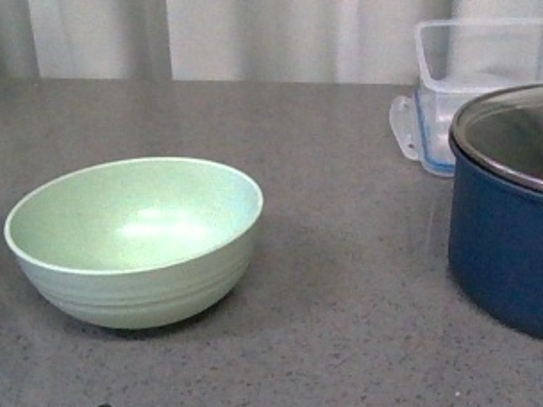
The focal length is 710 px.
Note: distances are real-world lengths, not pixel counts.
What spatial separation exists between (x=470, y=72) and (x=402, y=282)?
1.285 feet

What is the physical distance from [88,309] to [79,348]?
0.119ft

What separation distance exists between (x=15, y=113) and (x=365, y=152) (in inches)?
13.83

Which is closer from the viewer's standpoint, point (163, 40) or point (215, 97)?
point (215, 97)

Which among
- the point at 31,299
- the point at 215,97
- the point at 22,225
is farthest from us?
the point at 215,97

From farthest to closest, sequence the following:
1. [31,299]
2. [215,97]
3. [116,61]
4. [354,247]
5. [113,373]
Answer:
[116,61] → [215,97] → [354,247] → [31,299] → [113,373]

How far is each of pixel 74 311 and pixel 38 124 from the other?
14.96 inches

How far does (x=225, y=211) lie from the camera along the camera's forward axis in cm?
43.3

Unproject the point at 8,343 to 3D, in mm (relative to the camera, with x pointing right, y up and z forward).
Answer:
(-138, -74, 381)

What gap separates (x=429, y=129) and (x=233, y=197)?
219mm

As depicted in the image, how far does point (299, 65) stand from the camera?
79.5 centimetres

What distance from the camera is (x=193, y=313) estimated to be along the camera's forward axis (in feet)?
1.213

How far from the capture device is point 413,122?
62.8cm

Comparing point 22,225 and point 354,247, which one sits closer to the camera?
point 22,225

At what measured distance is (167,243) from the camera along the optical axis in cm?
44.5

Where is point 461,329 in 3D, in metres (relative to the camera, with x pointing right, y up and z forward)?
(0.102, -0.068, 0.372)

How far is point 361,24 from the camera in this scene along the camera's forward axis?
744mm

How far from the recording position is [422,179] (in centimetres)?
54.5

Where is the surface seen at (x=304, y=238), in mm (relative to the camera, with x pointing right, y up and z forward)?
(22, -23, 470)

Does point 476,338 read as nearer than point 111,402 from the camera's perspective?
No

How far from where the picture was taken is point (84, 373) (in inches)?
14.00

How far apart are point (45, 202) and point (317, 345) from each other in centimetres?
17.5

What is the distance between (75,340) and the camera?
38.1 cm
